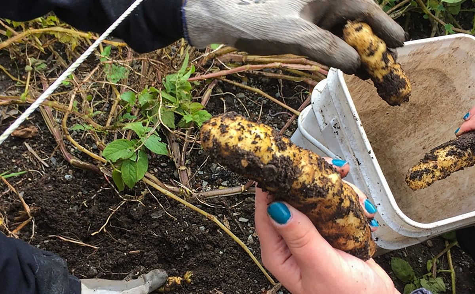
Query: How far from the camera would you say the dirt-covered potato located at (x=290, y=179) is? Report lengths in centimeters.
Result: 43.8
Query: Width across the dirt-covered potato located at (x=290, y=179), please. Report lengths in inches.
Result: 1.6
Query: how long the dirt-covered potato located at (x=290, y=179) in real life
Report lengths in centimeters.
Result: 14.5
